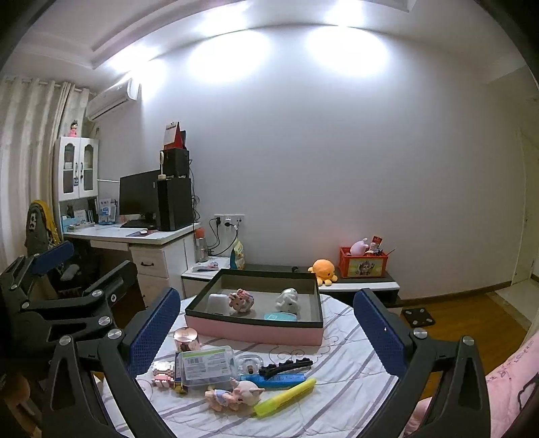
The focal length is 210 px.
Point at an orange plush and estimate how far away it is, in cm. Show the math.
Pixel: (323, 270)
Endpoints: (315, 261), (332, 284)
Size in pixels = √((332 − 315)² + (284 − 261)²) = 29 px
Actual size ≈ 18.1 cm
Depth = focal length × actual size / size in pixels = 210 × 18.1 / 29 = 131.1 cm
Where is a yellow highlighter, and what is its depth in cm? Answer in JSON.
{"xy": [285, 398], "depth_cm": 21.7}
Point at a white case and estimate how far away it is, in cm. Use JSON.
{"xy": [217, 303], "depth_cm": 43.2}
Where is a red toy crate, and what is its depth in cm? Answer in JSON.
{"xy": [363, 264], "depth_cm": 126.1}
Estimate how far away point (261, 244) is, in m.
1.571
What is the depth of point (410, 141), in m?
1.217
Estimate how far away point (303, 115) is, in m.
1.328
